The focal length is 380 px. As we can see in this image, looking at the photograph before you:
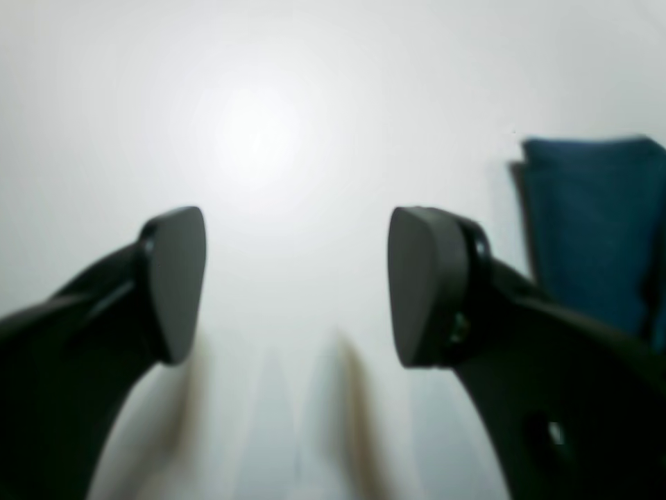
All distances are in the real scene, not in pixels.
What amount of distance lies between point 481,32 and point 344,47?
0.080 meters

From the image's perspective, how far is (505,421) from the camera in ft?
0.253

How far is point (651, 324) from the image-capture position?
176mm

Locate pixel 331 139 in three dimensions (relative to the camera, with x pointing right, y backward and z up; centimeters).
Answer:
(-0.1, -18.4, 5.4)

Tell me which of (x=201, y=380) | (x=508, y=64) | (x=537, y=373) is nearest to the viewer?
(x=537, y=373)

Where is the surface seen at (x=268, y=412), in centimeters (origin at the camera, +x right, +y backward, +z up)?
(-2.7, -15.3, -6.7)

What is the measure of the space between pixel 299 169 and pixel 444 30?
0.117 meters

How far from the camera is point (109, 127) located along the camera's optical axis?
0.170 meters

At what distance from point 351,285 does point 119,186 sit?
0.114 meters

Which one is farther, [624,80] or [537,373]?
[624,80]

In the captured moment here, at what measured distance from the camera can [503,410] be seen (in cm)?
7.8

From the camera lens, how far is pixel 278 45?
192 mm

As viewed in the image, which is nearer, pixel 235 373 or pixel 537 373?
pixel 537 373

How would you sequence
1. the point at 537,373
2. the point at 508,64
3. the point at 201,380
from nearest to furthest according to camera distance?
the point at 537,373 < the point at 201,380 < the point at 508,64

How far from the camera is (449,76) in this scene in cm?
20.4

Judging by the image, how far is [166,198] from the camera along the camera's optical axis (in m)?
0.165

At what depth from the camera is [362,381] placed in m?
0.161

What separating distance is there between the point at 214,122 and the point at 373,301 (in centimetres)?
11.2

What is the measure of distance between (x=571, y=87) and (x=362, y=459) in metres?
0.220

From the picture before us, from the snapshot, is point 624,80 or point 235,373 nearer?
point 235,373

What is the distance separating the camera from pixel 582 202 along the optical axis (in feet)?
0.619

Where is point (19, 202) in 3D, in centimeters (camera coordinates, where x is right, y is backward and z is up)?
(-14.0, -15.6, 2.1)

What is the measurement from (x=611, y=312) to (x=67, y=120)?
0.264 meters
